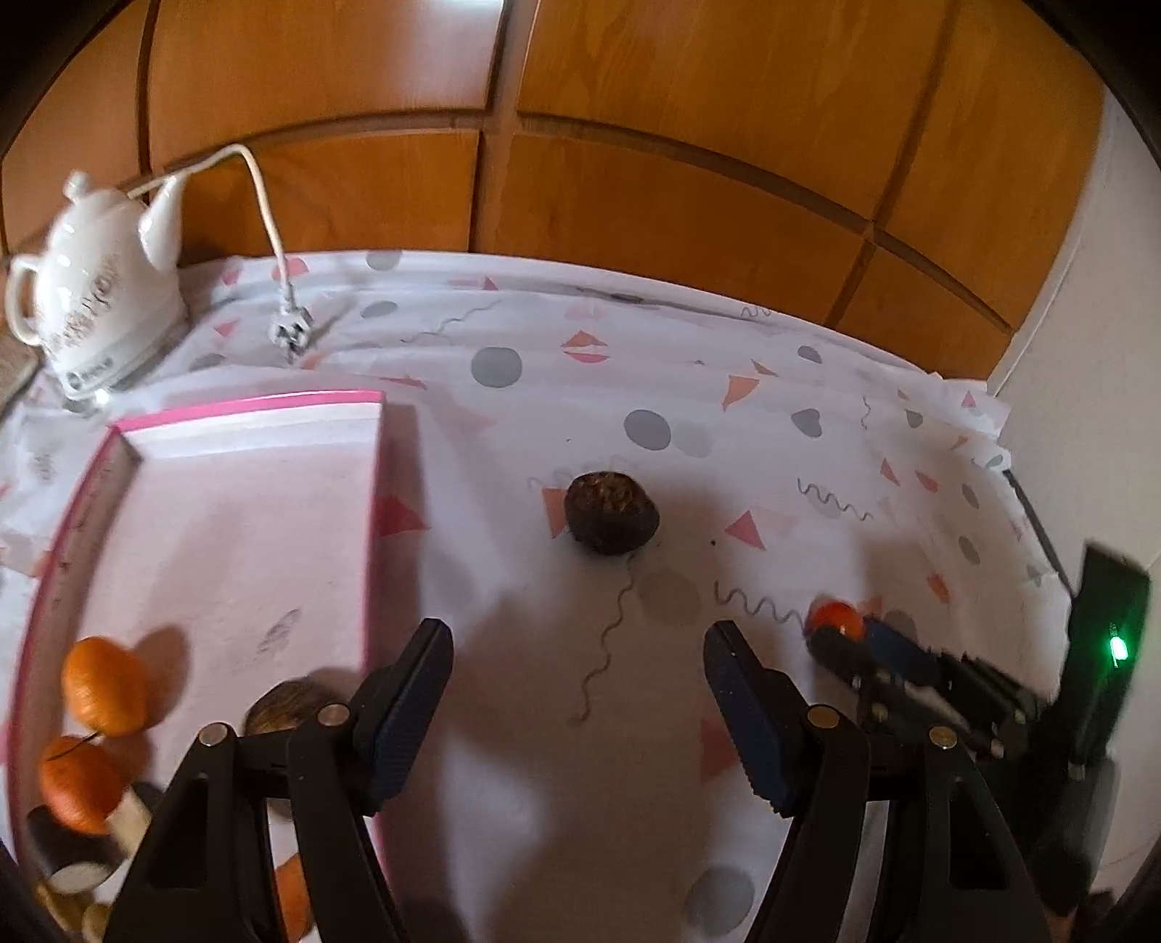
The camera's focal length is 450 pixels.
the dark brown round fruit @ (610, 512) how wide
1.6 in
Calculate the distance from the pink-rimmed tray @ (215, 542) to the dark brown round fruit @ (610, 512).
7.3 in
